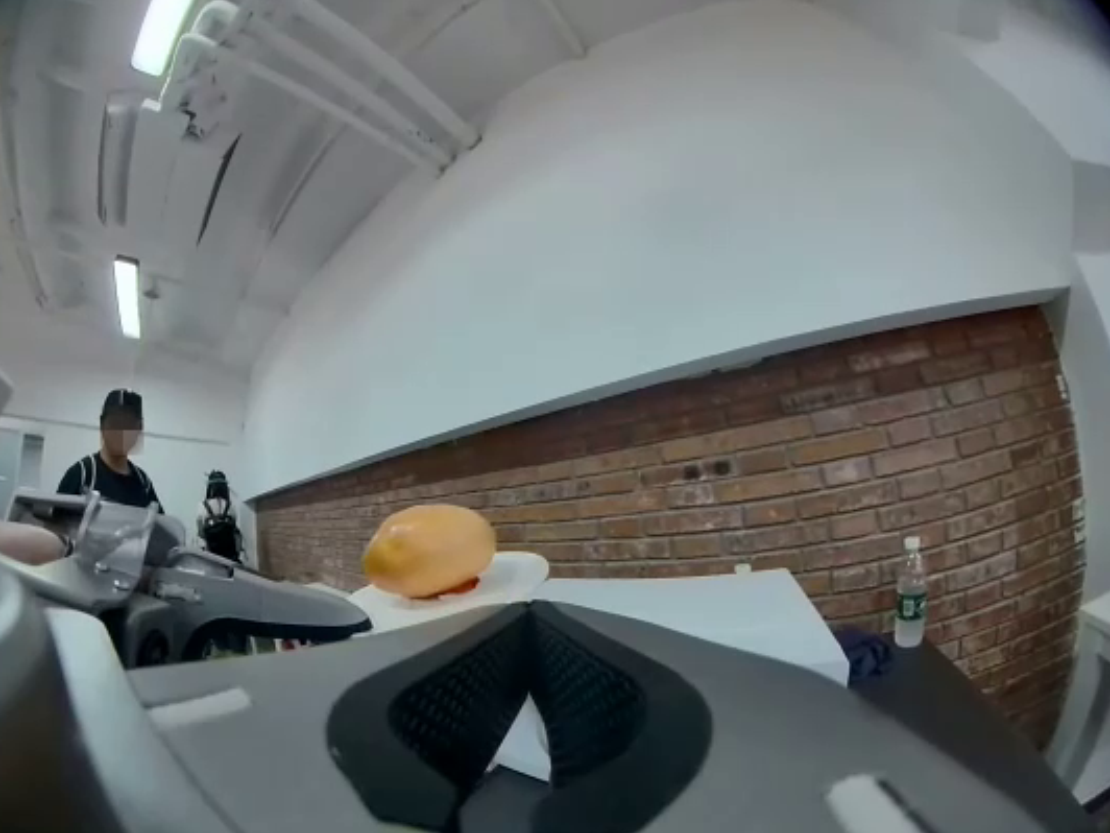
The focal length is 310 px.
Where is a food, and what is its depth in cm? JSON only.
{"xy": [432, 550], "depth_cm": 19.1}
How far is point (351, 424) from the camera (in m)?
1.364
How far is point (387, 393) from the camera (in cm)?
121.1
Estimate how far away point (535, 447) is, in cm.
96.5
